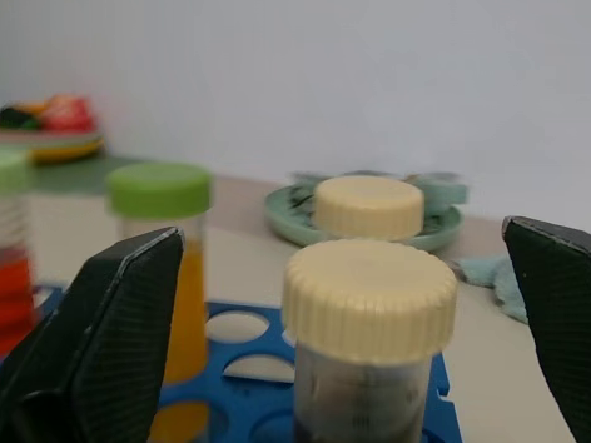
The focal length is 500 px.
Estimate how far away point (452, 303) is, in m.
0.084
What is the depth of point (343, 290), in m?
0.085
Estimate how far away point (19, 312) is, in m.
0.178
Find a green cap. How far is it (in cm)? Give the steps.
Position in the image: (149, 190)
Endpoints: (109, 190), (209, 190)
Size in the image = 209 − 109 = 100 px
Actual size ≈ 3.1 cm
Depth = focal length × actual size ÷ size in the image = 500 × 3.1 ÷ 100 = 15.5 cm
